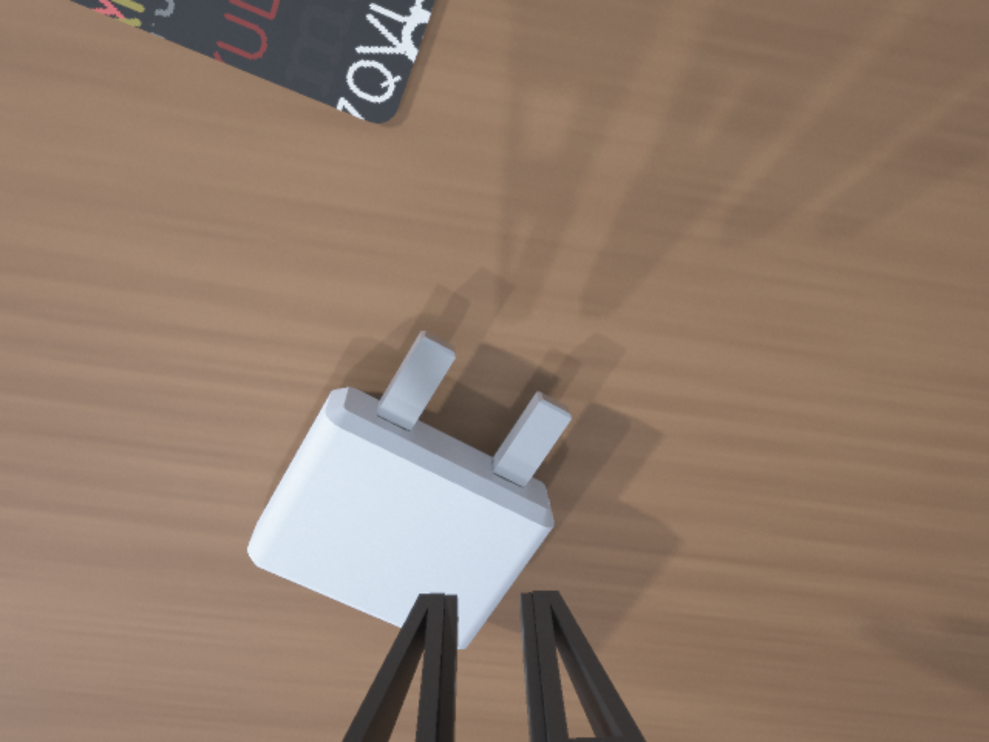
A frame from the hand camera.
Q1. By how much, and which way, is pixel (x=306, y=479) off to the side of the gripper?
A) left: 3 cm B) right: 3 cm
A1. A

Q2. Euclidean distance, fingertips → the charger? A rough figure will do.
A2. 3 cm

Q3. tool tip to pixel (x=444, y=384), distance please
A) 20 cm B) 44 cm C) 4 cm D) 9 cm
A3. C

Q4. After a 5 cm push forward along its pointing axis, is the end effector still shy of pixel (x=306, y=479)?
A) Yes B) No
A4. B

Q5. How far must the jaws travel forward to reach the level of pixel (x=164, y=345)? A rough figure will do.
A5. 4 cm

